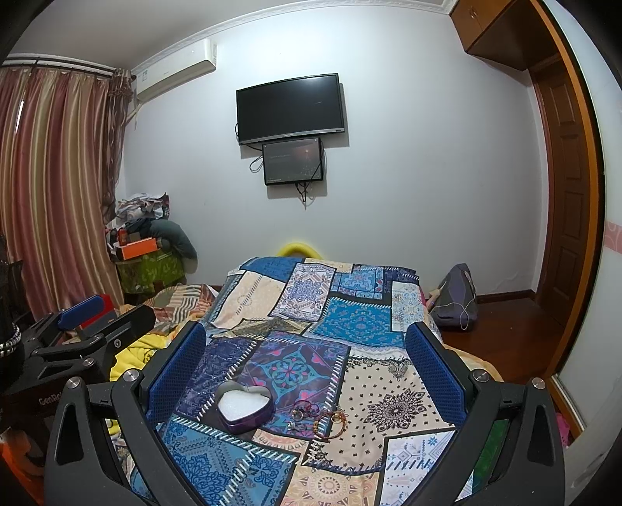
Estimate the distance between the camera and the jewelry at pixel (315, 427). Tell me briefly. Close to 0.32 metres.
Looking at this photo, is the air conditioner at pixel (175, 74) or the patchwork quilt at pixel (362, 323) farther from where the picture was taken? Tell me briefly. The air conditioner is the farther one.
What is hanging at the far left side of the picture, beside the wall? A striped curtain
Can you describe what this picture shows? A gripper with blue ridged pads reaches over a patchwork-covered bed holding a heart-shaped container and some bracelets, with screens mounted on the pale wall behind.
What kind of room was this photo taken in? It was taken in a bedroom.
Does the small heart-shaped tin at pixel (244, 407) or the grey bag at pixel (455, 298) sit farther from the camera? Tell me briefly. The grey bag sits farther back.
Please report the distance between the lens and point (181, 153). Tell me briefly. Looks like 1.68 metres.
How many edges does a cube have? A cube has twelve edges.
